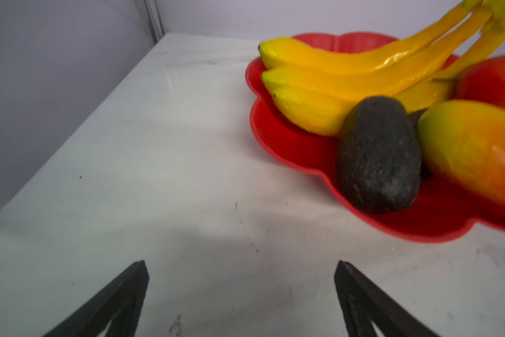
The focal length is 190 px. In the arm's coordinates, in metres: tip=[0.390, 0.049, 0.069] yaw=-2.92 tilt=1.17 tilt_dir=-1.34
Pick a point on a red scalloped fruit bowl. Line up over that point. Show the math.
Red scalloped fruit bowl: at (444, 213)
Where the gripper would land: (243, 295)
Gap right in the picture ≈ 0.131 m
Gap up in the picture ≈ 0.035 m
Picture right, in the arm's axes = (cos(yaw), sin(yaw)) = (cos(-2.92), sin(-2.92)) = (-0.976, -0.220)
Picture up, in the arm's axes = (-sin(yaw), cos(yaw)) = (0.220, -0.976)
Move = gap right × picture right + gap up × picture up = 0.131 × (-0.976, -0.220) + 0.035 × (0.220, -0.976) = (-0.120, -0.063) m
Target = tip + move = (0.390, 0.049) + (-0.120, -0.063) = (0.270, -0.014) m
Distance to move = √((-0.120)² + (-0.063)²) = 0.136 m
Lined up before the move (within 0.02 m)? 0.136 ≥ 0.02, so no
